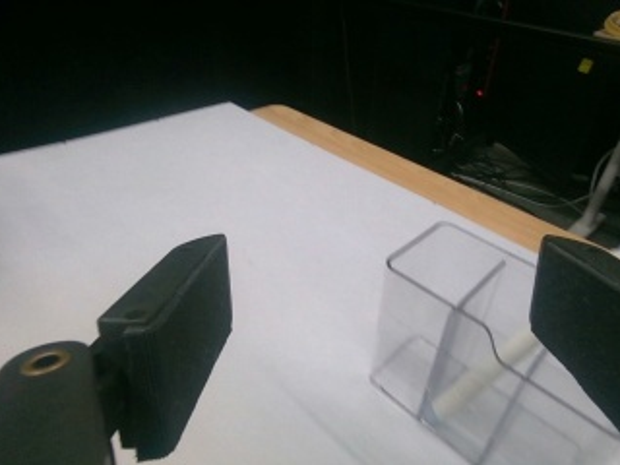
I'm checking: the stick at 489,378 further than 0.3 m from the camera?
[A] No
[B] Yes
A
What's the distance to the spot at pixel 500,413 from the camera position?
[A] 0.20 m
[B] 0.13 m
A
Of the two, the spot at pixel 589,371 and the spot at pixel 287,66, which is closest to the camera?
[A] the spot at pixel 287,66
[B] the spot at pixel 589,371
B
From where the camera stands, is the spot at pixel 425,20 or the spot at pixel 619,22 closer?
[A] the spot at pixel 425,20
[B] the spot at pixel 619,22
B
